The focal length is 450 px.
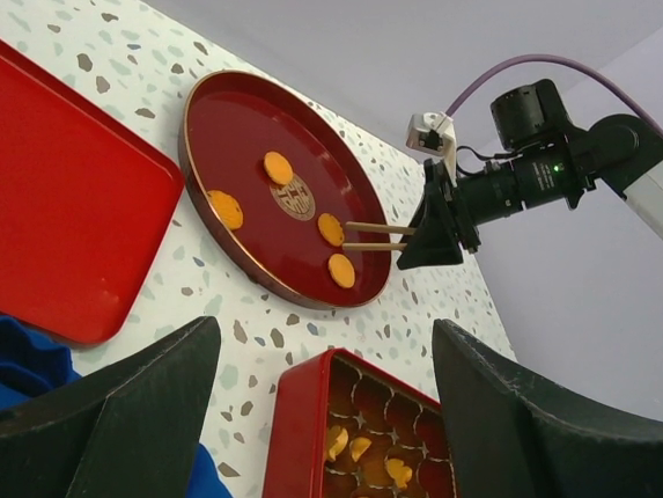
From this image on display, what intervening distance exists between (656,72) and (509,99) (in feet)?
1.749

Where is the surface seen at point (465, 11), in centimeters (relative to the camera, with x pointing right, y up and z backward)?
(19.8, 35.1, -65.6)

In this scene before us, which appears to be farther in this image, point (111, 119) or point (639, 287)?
point (639, 287)

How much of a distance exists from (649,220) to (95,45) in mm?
532

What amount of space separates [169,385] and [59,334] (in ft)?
0.678

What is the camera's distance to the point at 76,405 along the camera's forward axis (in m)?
0.078

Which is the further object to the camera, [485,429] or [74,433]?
[485,429]

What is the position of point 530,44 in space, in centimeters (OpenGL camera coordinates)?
(33.7, 34.5, -74.7)

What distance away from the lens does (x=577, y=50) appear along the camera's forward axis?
78.6 centimetres

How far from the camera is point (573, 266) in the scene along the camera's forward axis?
80.8 cm

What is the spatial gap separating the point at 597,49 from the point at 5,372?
3.139 ft

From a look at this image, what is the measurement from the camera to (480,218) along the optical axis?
0.479 metres

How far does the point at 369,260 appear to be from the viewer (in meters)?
0.573

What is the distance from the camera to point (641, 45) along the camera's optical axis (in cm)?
79.7

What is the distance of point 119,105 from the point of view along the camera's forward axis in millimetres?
400

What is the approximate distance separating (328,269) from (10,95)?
31.3cm

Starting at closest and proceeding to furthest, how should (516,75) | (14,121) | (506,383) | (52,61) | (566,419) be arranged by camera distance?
(566,419) < (506,383) < (14,121) < (52,61) < (516,75)

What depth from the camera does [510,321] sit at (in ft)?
2.819

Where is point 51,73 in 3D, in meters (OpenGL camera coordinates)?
(-0.213, 0.133, -0.350)

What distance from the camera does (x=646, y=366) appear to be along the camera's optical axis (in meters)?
0.709

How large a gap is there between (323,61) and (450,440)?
0.646 m

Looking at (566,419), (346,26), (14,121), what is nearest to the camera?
(566,419)

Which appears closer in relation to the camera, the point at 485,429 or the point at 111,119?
the point at 485,429
